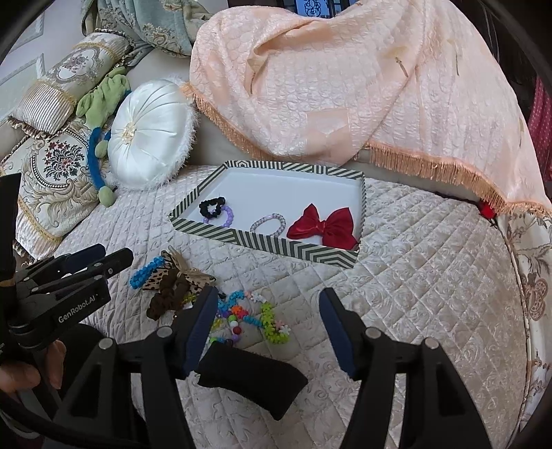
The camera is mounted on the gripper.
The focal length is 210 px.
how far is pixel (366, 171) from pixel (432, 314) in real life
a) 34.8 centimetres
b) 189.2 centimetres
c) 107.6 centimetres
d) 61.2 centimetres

a

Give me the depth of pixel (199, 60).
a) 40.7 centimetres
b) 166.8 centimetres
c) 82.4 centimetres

a

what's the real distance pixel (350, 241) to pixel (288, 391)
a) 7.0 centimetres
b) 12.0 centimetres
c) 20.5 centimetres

c

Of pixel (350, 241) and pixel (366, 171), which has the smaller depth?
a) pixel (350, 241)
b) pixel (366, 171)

a

